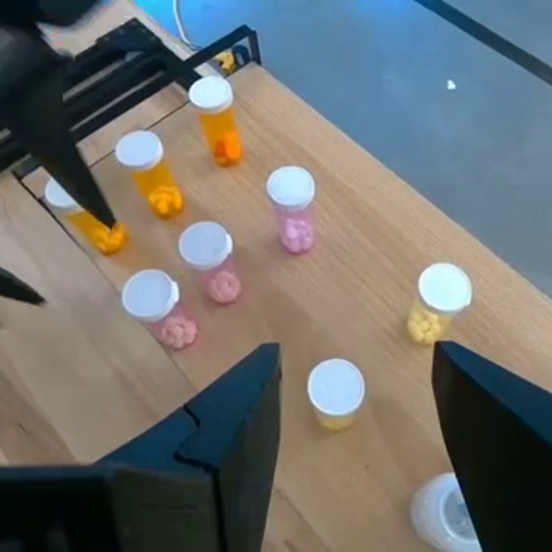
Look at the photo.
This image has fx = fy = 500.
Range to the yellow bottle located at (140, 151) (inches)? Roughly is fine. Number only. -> 12
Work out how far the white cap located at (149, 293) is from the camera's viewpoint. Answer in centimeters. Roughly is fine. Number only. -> 25
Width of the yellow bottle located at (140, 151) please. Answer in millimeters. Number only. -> 26
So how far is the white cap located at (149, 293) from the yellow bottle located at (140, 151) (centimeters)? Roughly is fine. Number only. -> 10
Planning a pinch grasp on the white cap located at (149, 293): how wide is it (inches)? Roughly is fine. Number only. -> 1
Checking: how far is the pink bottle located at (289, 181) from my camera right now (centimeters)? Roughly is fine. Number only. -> 28
